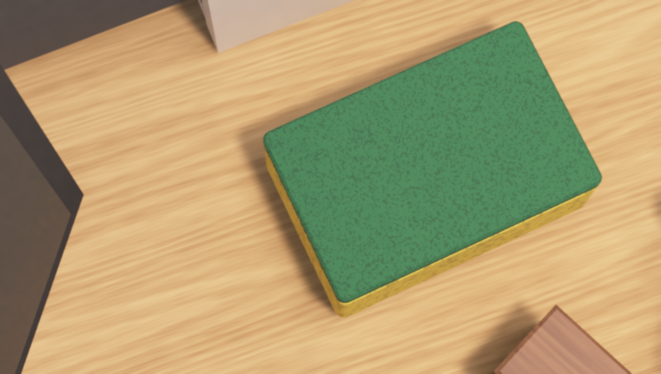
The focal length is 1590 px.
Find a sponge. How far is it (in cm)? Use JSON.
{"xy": [430, 167], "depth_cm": 56.0}
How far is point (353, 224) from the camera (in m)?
0.555
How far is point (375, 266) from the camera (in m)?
0.552
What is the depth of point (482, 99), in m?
0.566
